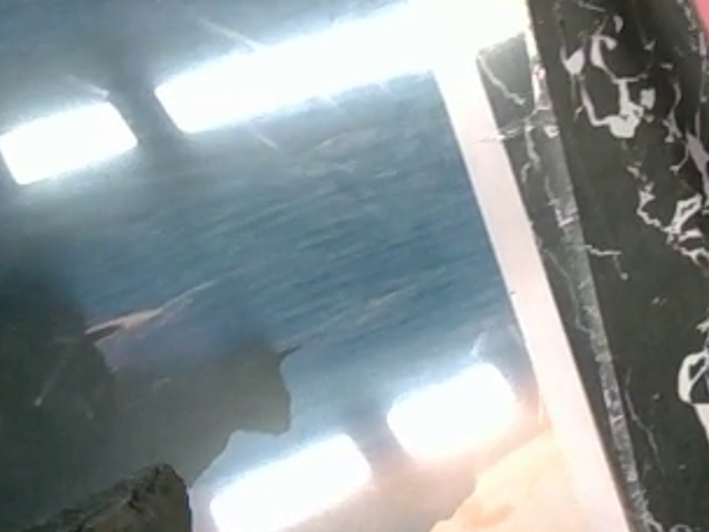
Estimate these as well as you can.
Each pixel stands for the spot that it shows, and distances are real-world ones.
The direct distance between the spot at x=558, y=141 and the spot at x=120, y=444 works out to 18.6 centimeters.
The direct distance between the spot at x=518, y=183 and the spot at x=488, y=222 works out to 2.0 centimeters.
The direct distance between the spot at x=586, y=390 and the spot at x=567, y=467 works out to 3.1 centimeters.
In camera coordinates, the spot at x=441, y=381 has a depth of 36.6 centimeters.
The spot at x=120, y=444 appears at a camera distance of 33.7 centimeters.
